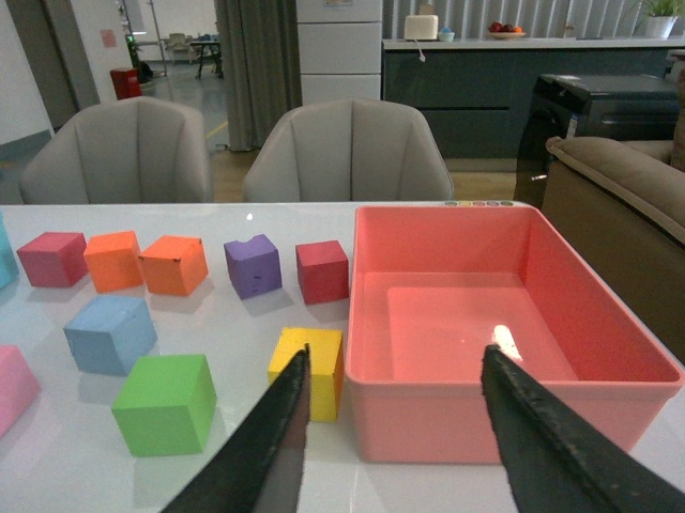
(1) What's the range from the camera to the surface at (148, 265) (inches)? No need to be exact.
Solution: 22in
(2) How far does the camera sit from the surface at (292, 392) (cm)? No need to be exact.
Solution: 8cm
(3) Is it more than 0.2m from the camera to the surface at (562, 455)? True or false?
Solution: False
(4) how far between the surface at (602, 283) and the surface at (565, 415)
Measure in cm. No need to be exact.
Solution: 39cm
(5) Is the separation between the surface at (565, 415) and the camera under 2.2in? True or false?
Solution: False
